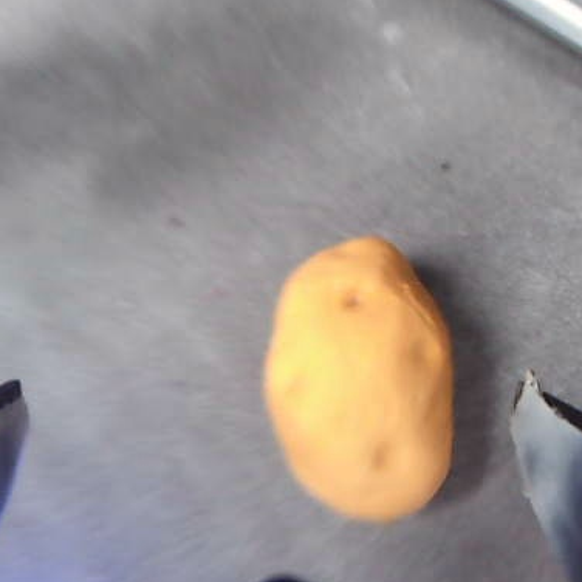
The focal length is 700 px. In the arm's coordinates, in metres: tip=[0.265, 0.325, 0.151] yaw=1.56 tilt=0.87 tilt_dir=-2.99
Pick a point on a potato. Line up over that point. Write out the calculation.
Potato: at (361, 376)
Going straight down, the gripper lands at: (327, 489)
Gap right in the image ≈ 0.014 m
Gap up in the image ≈ 0.030 m
Image right, in the arm's axes = (cos(yaw), sin(yaw)) = (cos(1.56), sin(1.56)) = (0.011, 1.000)
Image up, in the arm's axes = (-sin(yaw), cos(yaw)) = (-1.000, 0.011)
Move = gap right · image right + gap up · image up = 0.014 · (0.011, 1.000) + 0.030 · (-1.000, 0.011) = (-0.030, 0.014) m
Target = tip + move = (0.265, 0.325) + (-0.030, 0.014) = (0.235, 0.339) m
Distance to move = √((-0.030)² + 0.014²) = 0.033 m
Lined up already (within 0.02 m)? 0.033 ≥ 0.02, so no
